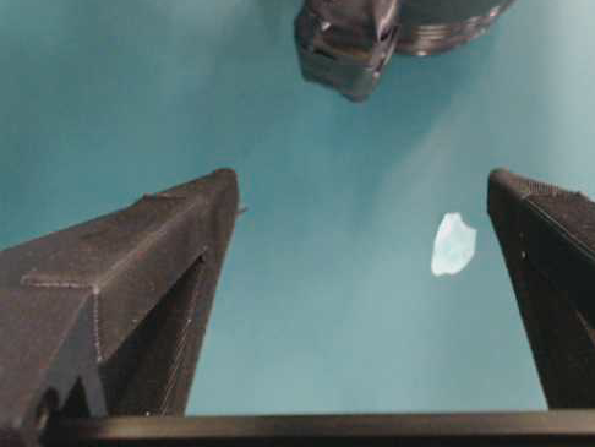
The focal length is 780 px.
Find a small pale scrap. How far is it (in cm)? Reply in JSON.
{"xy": [456, 239], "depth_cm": 23.5}
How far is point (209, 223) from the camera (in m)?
0.142
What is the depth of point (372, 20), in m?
0.172
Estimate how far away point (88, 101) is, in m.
0.241
